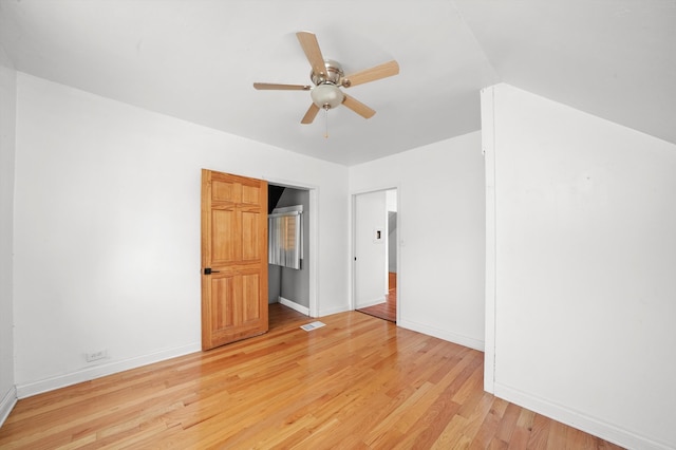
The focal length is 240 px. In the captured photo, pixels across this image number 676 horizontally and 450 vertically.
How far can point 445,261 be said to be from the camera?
10.6 ft

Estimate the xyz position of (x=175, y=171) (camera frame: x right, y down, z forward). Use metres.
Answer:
(-1.84, -0.61, 2.74)

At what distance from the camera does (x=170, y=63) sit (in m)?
1.85

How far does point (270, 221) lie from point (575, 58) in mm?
4635

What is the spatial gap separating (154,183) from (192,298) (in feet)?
4.43

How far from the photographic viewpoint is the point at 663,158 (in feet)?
4.91

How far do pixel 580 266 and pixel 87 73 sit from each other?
13.5 ft

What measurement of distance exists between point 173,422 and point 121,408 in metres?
0.52

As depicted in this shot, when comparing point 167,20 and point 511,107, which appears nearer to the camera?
point 167,20

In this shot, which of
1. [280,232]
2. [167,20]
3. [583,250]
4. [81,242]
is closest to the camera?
[167,20]

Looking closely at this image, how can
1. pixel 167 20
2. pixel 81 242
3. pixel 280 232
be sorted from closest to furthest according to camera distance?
1. pixel 167 20
2. pixel 81 242
3. pixel 280 232

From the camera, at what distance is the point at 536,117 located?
1.92 m

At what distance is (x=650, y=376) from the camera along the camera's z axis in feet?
4.93

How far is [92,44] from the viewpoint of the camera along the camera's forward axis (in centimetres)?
167

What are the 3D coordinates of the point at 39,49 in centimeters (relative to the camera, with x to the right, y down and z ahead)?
(-213, -125, 172)

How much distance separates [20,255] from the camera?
6.46 ft

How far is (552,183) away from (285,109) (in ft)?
8.04

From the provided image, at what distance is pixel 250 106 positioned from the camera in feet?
8.02

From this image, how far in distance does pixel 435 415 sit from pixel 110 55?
361 centimetres

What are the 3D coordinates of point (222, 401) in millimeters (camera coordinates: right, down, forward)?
(-941, 1440, 1964)

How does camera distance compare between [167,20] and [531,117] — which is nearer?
[167,20]

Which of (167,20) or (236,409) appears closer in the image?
(167,20)

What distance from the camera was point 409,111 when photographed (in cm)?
252
